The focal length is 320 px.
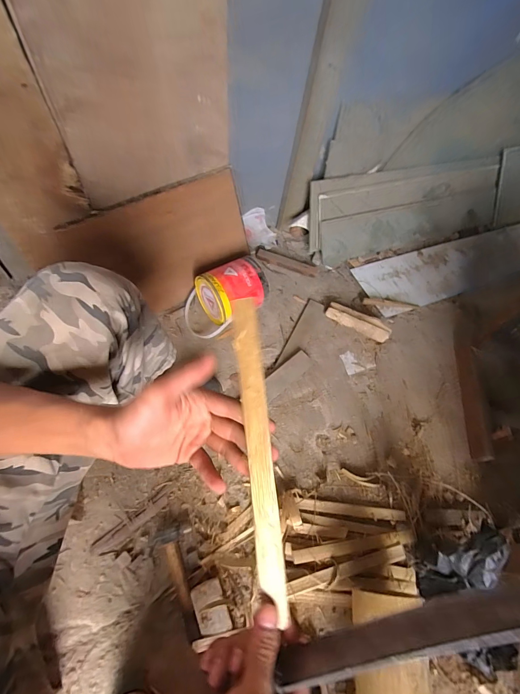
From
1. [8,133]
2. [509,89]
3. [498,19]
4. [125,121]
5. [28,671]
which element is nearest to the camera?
[28,671]

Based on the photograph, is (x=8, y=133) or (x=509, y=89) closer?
(x=8, y=133)

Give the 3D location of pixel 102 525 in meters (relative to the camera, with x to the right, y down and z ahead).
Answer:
(-0.341, 0.384, 0.689)

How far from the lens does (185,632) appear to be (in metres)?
0.586

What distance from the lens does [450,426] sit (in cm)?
87.4

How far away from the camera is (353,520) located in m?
0.712

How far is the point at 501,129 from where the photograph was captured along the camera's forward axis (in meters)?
1.250

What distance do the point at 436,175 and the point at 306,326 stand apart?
31.62 inches

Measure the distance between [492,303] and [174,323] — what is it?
1095 mm

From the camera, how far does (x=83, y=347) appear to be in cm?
35.0

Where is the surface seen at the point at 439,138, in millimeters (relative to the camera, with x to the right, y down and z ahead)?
(641, -743, 1139)

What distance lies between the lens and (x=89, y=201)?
2.313 ft

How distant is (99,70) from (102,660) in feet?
3.485

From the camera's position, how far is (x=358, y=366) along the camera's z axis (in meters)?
0.935

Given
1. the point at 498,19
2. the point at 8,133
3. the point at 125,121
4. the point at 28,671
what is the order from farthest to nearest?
the point at 498,19 → the point at 125,121 → the point at 8,133 → the point at 28,671

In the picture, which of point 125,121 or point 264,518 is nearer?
point 264,518

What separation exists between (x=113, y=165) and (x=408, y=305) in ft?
3.091

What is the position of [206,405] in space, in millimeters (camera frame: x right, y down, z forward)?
(-49, 54, 296)

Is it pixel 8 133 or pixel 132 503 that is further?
pixel 132 503

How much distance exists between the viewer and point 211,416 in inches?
11.83

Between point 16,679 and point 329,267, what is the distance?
112.1 cm

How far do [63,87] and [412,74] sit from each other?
96.9 centimetres

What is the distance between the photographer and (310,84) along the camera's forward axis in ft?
2.897
